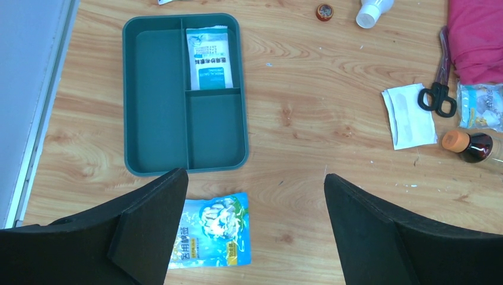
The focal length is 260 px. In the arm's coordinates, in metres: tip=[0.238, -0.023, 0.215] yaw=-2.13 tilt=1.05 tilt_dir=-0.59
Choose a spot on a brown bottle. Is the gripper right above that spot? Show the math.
Brown bottle: at (479, 148)
Going straight down, the gripper lands at: (247, 184)
Error right in the image ≈ 0.307 m
Error up in the image ≈ 0.054 m
Image right, in the arm's axes = (cos(yaw), sin(yaw)) = (cos(-2.13), sin(-2.13)) = (-0.531, -0.848)
Image up, in the arm's axes = (-sin(yaw), cos(yaw)) = (0.848, -0.531)
Move = error right × image right + error up × image up = 0.307 × (-0.531, -0.848) + 0.054 × (0.848, -0.531) = (-0.117, -0.289) m
Goal = tip + move = (0.238, -0.023) + (-0.117, -0.289) = (0.121, -0.312) m
Distance to move = √((-0.117)² + (-0.289)²) = 0.312 m
Lined up (within 0.02 m)? 0.312 ≥ 0.02, so no
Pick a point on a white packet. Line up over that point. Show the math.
White packet: at (206, 38)
Going straight down, the gripper lands at: (247, 184)
Error right in the image ≈ -0.065 m
Error up in the image ≈ 0.206 m
Image right, in the arm's axes = (cos(yaw), sin(yaw)) = (cos(-2.13), sin(-2.13)) = (-0.531, -0.848)
Image up, in the arm's axes = (-sin(yaw), cos(yaw)) = (0.848, -0.531)
Move = error right × image right + error up × image up = -0.065 × (-0.531, -0.848) + 0.206 × (0.848, -0.531) = (0.209, -0.054) m
Goal = tip + move = (0.238, -0.023) + (0.209, -0.054) = (0.447, -0.077) m
Distance to move = √(0.209² + (-0.054)²) = 0.216 m
Lined up before moving (within 0.02 m)? 0.216 ≥ 0.02, so no
